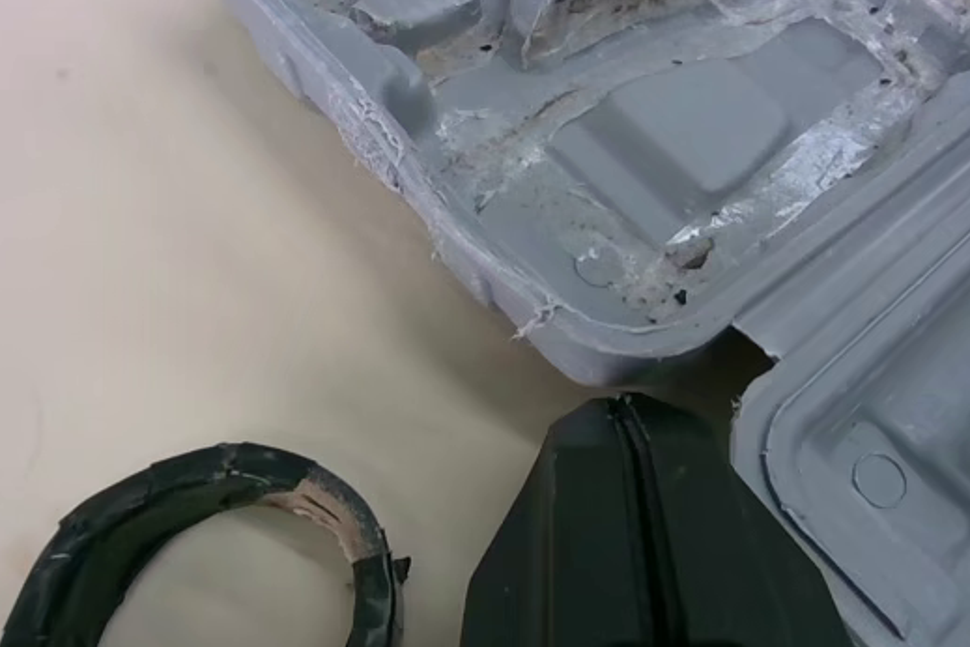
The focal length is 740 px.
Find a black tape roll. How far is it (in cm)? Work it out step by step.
Position in the image: (199, 632)
Opposite edges: (6, 625), (400, 625)
Apparent span = 400 - 6 = 394 px
Physical span ~ 4.4 cm
Depth = focal length * physical span / apparent span = 740 * 4.4 / 394 = 8.3 cm
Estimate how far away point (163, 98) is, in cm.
13.3
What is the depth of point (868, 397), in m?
0.104
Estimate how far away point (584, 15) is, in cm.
12.9
